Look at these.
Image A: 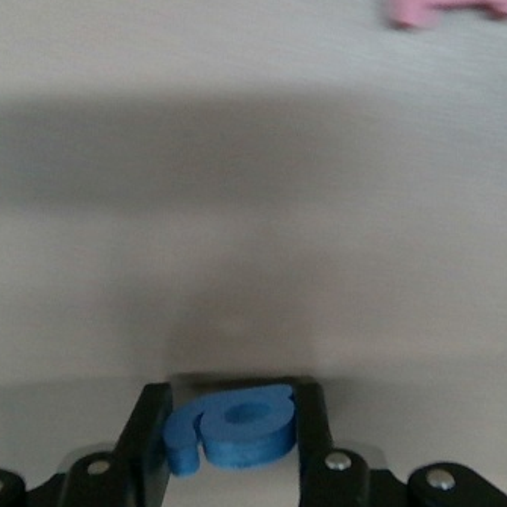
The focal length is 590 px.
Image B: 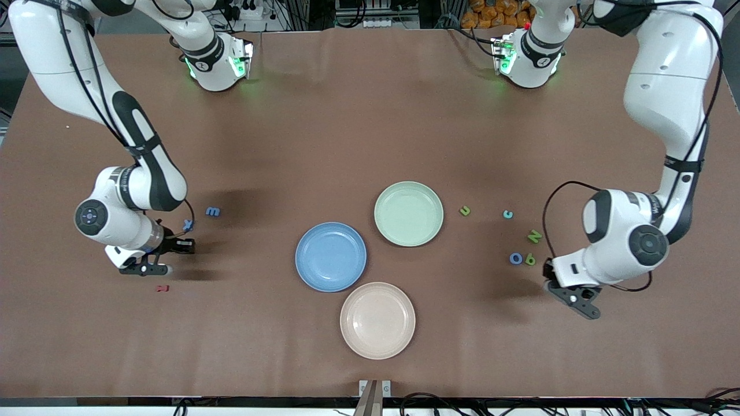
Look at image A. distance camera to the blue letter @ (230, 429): 5.3 in.
